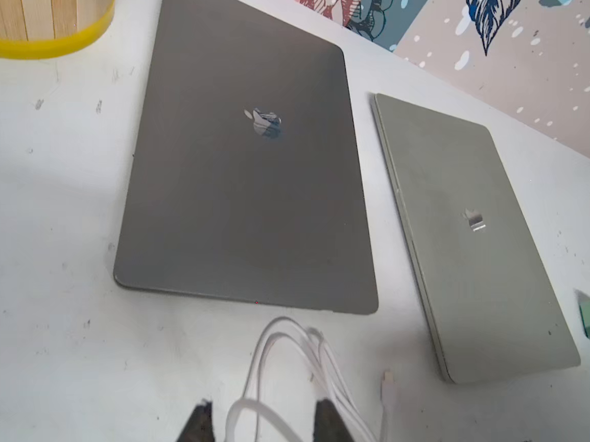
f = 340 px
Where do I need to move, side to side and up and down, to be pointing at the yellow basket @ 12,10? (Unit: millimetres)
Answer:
162 millimetres left / 102 millimetres up
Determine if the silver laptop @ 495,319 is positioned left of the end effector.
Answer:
no
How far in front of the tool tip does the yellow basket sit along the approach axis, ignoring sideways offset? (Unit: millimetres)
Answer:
about 197 millimetres
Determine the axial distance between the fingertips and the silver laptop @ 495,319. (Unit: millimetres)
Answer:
about 202 millimetres
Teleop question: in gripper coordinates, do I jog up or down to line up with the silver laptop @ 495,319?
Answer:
down
